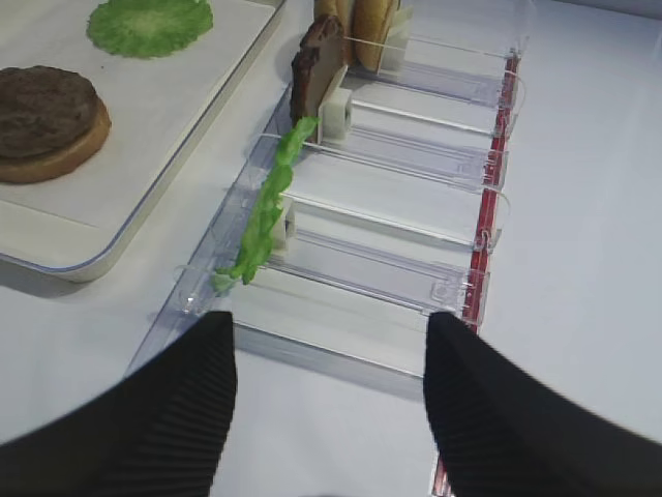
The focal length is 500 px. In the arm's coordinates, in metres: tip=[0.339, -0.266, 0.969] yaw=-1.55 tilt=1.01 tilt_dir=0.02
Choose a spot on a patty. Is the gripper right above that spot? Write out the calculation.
Patty: pixel (47, 103)
Spot straight below the gripper: (331, 478)
Error right in the picture ≈ -0.206 m
Error up in the picture ≈ 0.241 m
Picture right, in the arm's axes = (cos(yaw), sin(yaw)) = (cos(-1.55), sin(-1.55)) = (0.021, -1.000)
Picture up, in the arm's axes = (-sin(yaw), cos(yaw)) = (1.000, 0.021)
Move = error right × picture right + error up × picture up = -0.206 × (0.021, -1.000) + 0.241 × (1.000, 0.021) = (0.237, 0.211) m
Goal = tip + move = (0.339, -0.266) + (0.237, 0.211) = (0.576, -0.055) m
Length of the move = √(0.237² + 0.211²) = 0.317 m
Lined up (within 0.02 m)? 0.317 ≥ 0.02, so no
